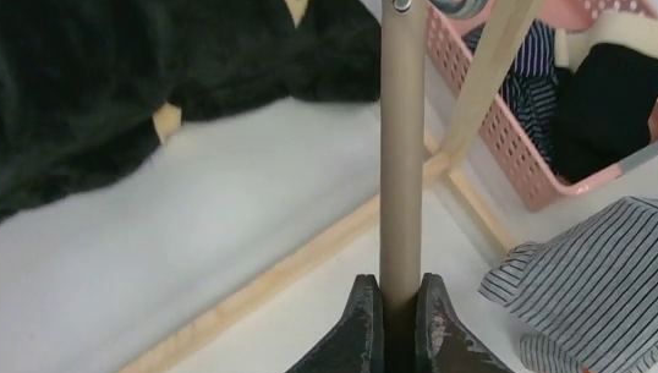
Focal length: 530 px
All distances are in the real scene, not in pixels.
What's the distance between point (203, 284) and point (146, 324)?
0.057 m

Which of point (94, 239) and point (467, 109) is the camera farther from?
Point (94, 239)

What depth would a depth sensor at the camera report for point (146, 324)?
0.477 m

